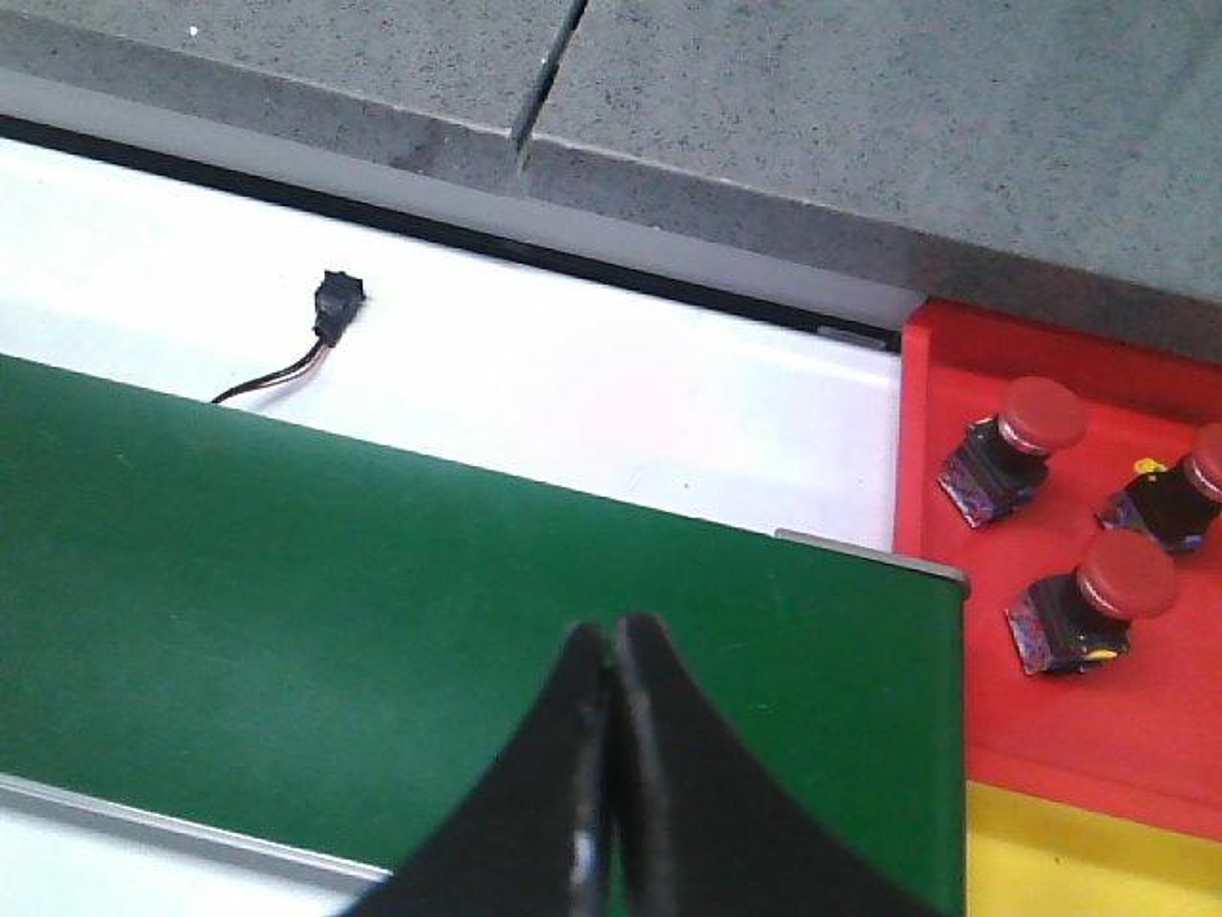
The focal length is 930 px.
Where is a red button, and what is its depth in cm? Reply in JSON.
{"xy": [1127, 574], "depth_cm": 36.8}
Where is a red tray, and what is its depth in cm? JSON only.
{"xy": [1117, 740], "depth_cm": 40.7}
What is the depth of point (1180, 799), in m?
0.395
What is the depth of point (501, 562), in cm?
35.4
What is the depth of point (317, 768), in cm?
30.7
